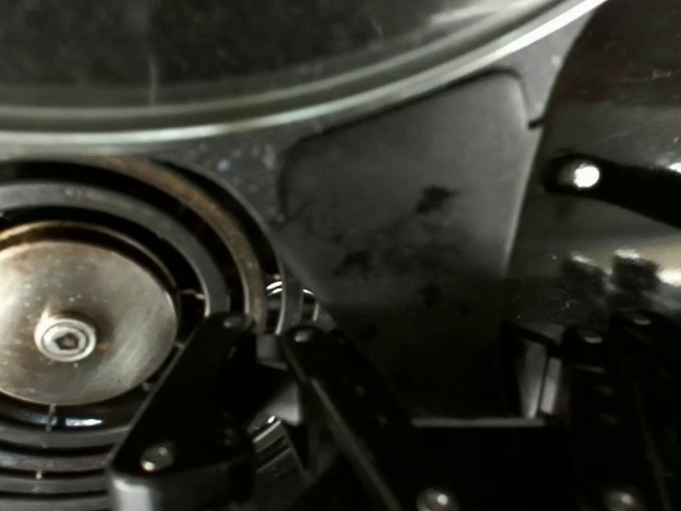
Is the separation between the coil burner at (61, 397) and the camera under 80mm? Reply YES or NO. NO
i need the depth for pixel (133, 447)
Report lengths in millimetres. 84
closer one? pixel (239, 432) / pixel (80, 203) pixel (239, 432)
